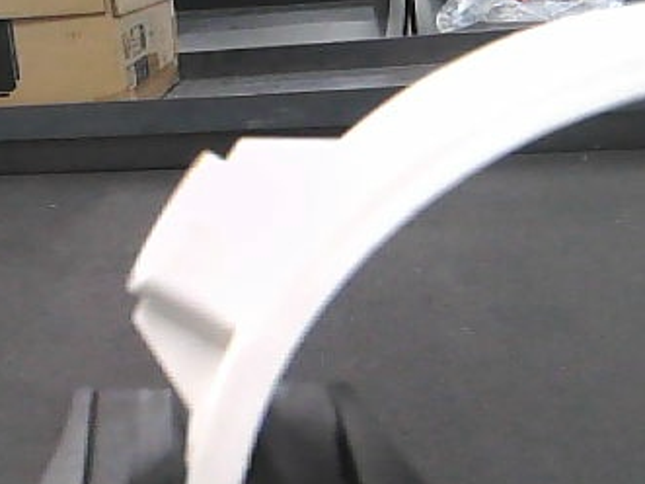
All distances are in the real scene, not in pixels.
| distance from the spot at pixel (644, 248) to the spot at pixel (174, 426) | 71.9 centimetres |
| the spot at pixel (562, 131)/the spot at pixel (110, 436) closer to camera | the spot at pixel (110, 436) |
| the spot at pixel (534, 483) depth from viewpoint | 55.5 centimetres |
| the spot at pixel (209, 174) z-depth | 10.5 centimetres |
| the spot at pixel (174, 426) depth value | 9.9 centimetres |
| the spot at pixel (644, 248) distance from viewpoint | 77.0 centimetres |
